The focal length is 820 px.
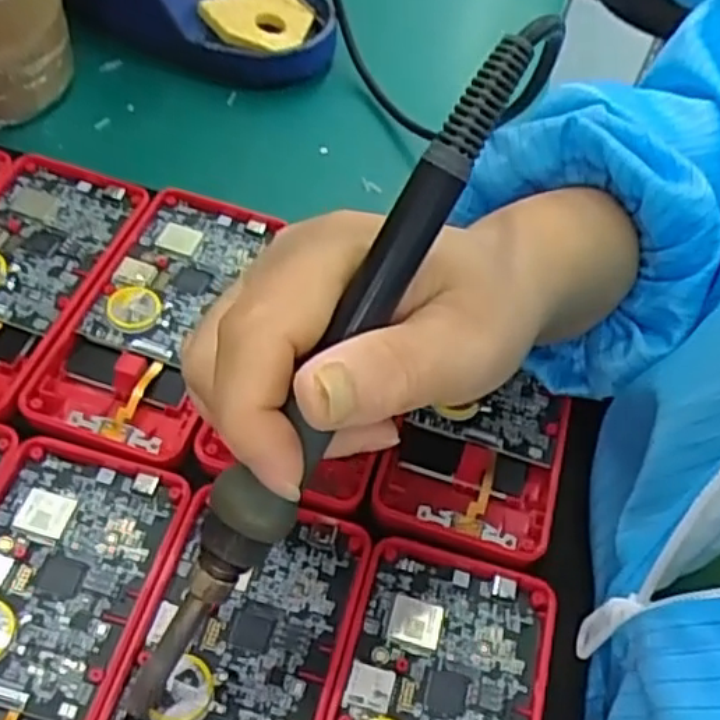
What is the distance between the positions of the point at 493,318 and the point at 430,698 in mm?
120

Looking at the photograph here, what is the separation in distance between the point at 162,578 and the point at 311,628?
0.05 meters

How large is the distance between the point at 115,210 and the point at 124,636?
183mm

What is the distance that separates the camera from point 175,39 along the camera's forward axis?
0.42 metres

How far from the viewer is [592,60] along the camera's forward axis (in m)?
1.19

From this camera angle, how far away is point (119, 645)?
249 millimetres

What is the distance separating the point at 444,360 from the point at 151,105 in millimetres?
290

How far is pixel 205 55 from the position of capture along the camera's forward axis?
0.42 m

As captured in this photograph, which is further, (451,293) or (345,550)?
(345,550)

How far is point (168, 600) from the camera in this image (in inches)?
10.20

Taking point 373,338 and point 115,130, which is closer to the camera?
point 373,338

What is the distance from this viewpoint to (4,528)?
0.878ft

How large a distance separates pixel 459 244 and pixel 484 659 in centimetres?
13.2

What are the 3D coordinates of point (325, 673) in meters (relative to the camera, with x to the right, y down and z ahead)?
(-0.011, 0.096, 0.252)

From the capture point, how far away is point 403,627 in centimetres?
26.1

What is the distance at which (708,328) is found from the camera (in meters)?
0.25

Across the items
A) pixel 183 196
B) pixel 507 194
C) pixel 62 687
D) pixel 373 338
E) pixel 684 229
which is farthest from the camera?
pixel 183 196

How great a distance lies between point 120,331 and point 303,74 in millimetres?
195

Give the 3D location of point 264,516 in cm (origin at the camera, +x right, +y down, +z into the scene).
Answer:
(-2.4, 4.0, 20.9)

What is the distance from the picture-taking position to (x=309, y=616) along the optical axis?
0.859ft

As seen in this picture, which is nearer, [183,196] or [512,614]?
[512,614]

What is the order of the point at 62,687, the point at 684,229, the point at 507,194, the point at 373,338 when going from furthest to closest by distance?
the point at 507,194 > the point at 684,229 > the point at 62,687 > the point at 373,338

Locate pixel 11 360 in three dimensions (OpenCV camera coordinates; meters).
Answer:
(-0.131, 0.000, 0.308)
